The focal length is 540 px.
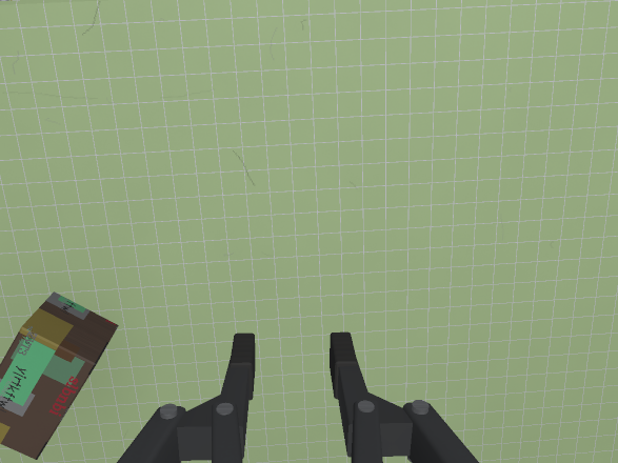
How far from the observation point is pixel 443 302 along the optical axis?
0.998 ft

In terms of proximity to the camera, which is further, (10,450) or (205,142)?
(10,450)

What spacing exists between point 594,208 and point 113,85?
10.07 inches

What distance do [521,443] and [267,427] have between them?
0.519 feet

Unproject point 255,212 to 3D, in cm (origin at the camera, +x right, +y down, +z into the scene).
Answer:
(-2.8, -1.0, 28.1)

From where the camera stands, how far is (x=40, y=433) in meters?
0.268

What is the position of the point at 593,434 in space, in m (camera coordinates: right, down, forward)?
(0.177, 0.126, 0.339)

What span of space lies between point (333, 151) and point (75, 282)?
153 mm

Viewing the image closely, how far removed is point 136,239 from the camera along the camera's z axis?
0.282 metres

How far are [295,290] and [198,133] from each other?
0.098 meters

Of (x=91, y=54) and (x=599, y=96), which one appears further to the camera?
(x=599, y=96)

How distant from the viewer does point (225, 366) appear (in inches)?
12.14

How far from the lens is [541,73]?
0.268 metres

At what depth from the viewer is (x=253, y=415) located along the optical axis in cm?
32.0

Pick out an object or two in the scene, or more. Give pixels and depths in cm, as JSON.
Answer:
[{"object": "box", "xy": [41, 375], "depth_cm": 25.8}]

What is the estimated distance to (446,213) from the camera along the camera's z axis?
28.8 cm

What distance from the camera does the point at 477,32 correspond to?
260 mm
